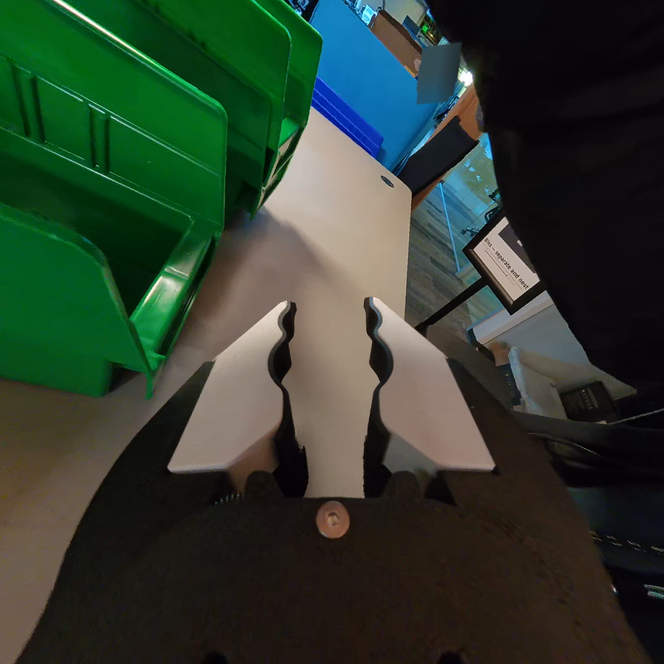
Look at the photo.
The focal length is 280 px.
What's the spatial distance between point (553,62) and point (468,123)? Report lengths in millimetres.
about 1729 mm
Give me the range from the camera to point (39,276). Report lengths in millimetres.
about 67 mm
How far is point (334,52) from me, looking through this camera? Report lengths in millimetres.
about 703 mm
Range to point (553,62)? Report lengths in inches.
about 3.9 in
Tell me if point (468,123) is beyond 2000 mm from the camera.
nope
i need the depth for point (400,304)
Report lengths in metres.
about 0.319 m
